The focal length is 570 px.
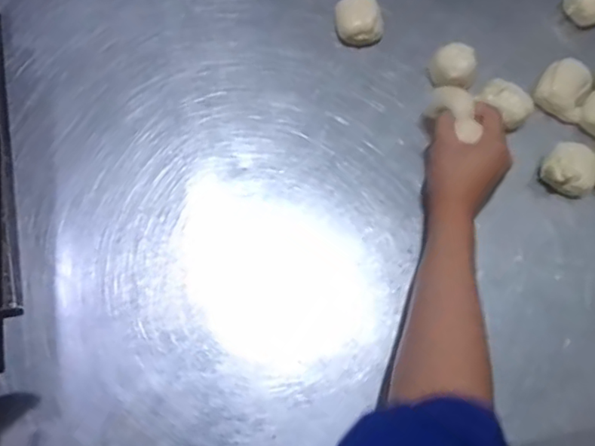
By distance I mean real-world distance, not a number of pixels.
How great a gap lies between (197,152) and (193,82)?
0.092m

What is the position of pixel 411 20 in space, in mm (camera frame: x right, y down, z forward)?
(144, -258, 721)

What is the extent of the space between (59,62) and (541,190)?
1.960ft

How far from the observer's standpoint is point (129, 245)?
0.623 metres

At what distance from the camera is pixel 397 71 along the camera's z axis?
0.702 m

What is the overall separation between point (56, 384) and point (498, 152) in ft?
1.701

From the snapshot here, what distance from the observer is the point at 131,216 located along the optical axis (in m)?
0.632

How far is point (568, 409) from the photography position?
2.015 feet

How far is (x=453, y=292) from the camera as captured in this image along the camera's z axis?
1.751ft

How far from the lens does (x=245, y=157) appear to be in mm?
656

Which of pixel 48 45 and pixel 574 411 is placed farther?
pixel 48 45

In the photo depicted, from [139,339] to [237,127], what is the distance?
0.264 m

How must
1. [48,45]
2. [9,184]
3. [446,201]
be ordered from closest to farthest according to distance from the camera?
[446,201] < [9,184] < [48,45]

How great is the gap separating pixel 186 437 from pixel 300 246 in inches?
9.06

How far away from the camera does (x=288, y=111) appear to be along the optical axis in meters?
0.675

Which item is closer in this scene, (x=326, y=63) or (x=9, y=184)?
(x=9, y=184)

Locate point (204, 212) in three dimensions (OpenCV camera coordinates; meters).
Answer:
(-0.105, -0.012, 0.636)

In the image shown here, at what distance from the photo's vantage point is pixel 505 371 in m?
0.609

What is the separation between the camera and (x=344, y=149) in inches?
26.45

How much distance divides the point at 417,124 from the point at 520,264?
0.652 feet

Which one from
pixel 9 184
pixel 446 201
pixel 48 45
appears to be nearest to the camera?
pixel 446 201

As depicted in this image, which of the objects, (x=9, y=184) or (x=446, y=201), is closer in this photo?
(x=446, y=201)

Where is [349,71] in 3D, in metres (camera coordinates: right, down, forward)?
(0.064, -0.187, 0.698)
